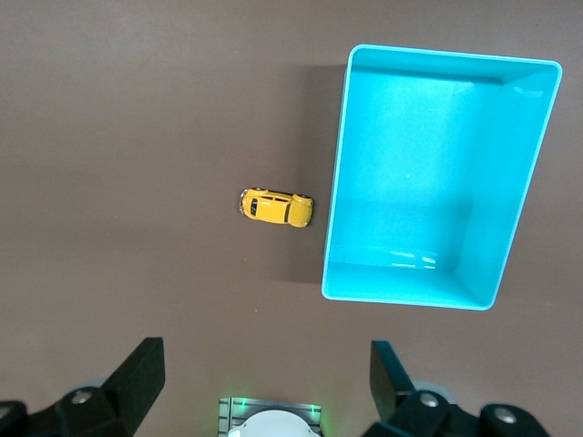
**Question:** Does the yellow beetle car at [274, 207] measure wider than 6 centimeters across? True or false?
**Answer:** false

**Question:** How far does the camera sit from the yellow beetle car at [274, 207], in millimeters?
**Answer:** 516 millimeters

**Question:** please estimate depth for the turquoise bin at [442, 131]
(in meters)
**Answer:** 0.511 meters

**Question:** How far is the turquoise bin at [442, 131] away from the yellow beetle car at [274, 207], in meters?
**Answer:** 0.268 meters

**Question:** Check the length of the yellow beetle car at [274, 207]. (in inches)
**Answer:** 4.2 inches

